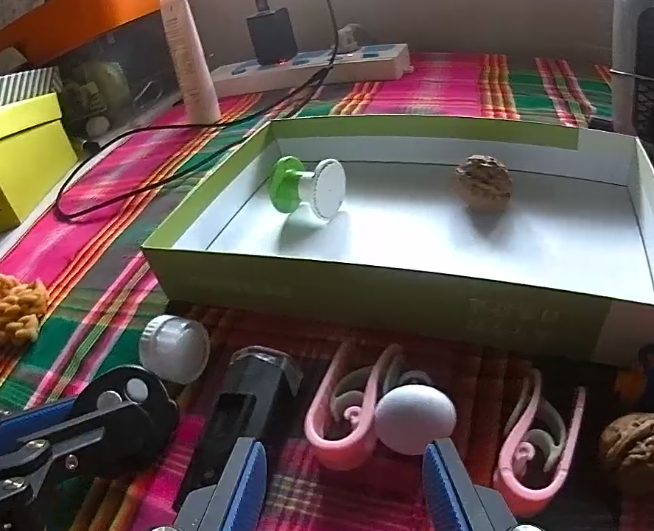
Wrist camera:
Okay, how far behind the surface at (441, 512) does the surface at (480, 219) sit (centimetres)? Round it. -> About 14 cm
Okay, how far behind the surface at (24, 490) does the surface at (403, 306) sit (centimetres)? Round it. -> About 8 cm
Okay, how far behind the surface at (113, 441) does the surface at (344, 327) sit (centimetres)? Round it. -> About 5 cm
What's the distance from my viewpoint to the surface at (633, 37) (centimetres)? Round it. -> About 22 cm
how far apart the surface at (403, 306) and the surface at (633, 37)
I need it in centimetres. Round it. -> About 24 cm
